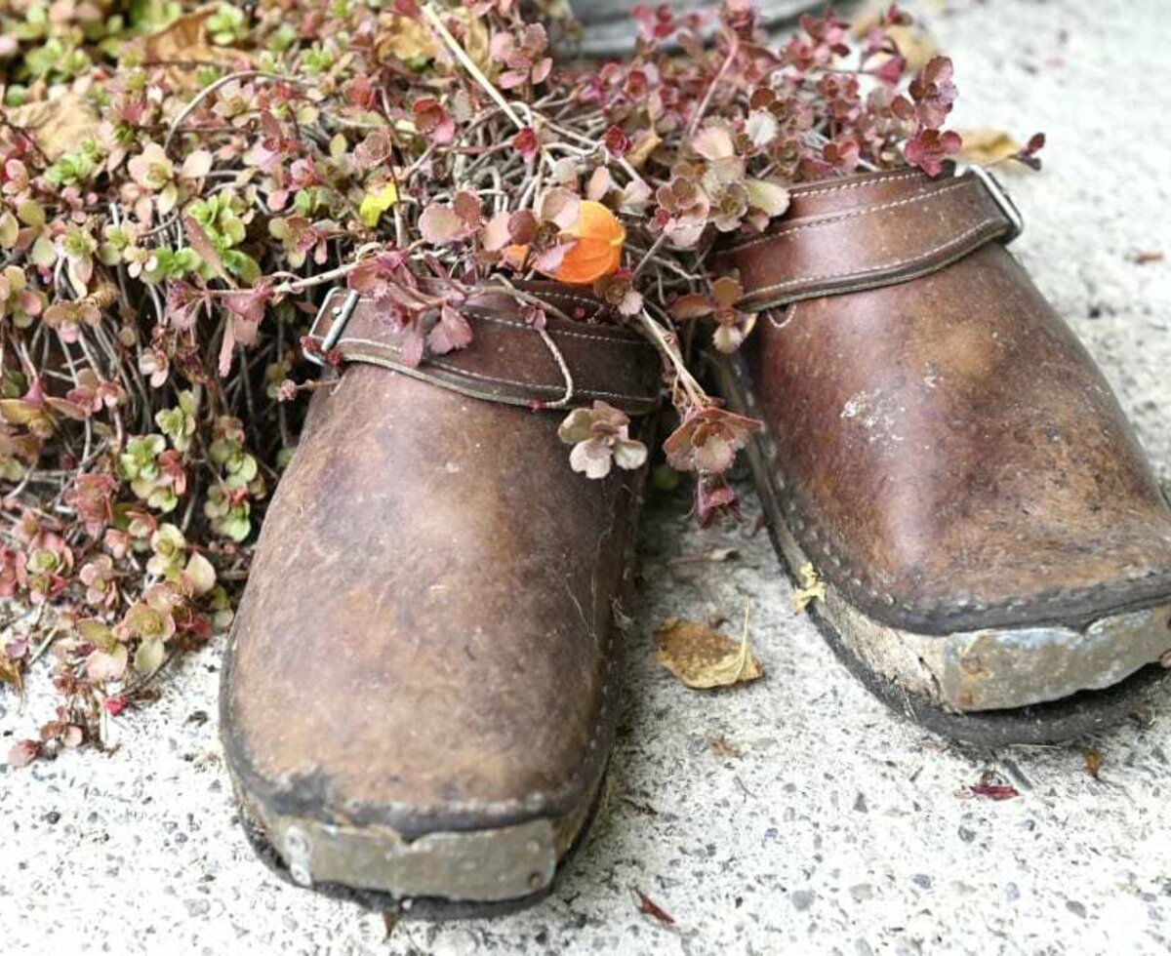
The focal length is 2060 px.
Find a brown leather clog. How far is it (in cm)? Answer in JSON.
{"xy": [437, 616], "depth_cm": 51.1}
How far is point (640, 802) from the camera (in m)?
0.55
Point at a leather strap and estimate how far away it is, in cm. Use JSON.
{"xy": [511, 352], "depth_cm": 54.6}
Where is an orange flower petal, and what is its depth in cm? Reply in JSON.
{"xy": [592, 246], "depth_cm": 55.1}
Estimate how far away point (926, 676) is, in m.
0.54
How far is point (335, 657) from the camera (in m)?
0.51
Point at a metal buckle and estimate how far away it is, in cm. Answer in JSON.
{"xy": [996, 198], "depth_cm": 59.5}
